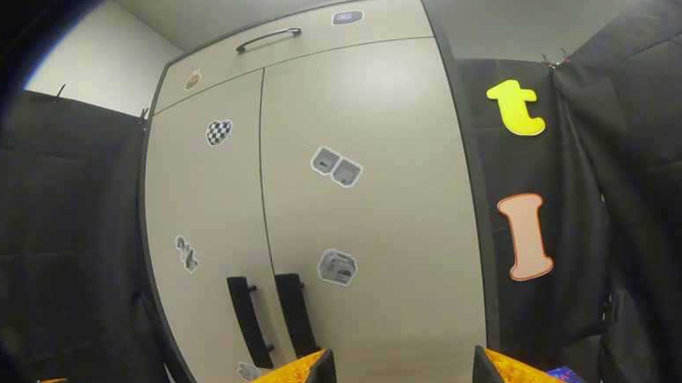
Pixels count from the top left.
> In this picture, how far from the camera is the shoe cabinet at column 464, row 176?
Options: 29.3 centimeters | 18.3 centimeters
29.3 centimeters
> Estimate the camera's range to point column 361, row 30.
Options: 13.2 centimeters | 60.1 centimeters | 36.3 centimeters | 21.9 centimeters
36.3 centimeters
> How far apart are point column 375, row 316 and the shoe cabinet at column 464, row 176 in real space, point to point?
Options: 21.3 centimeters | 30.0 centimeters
21.3 centimeters
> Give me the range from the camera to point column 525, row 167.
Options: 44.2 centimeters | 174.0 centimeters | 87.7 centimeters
87.7 centimeters
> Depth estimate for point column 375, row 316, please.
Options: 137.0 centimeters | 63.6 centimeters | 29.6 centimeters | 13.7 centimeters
29.6 centimeters
